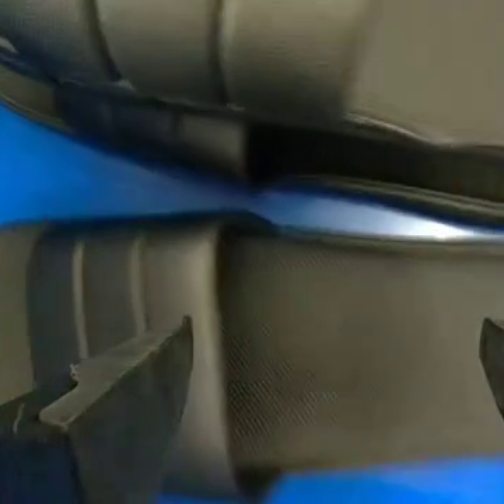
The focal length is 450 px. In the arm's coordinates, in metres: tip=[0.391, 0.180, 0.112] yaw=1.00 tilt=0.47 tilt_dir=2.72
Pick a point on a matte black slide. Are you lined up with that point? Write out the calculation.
Matte black slide: at (339, 384)
Where the gripper would land: (338, 324)
Gap right in the picture ≈ 0.001 m
Gap up in the picture ≈ -0.023 m
Picture right, in the arm's axes = (cos(yaw), sin(yaw)) = (cos(1.00), sin(1.00)) = (0.540, 0.841)
Picture up, in the arm's axes = (-sin(yaw), cos(yaw)) = (-0.841, 0.540)
Move = gap right · picture right + gap up · picture up = 0.001 · (0.540, 0.841) + (-0.023) · (-0.841, 0.540) = (0.020, -0.012) m
Target = tip + move = (0.391, 0.180) + (0.020, -0.012) = (0.411, 0.168) m
Distance to move = √(0.020² + (-0.012)²) = 0.023 m
Lined up (within 0.02 m)? 0.023 ≥ 0.02, so no
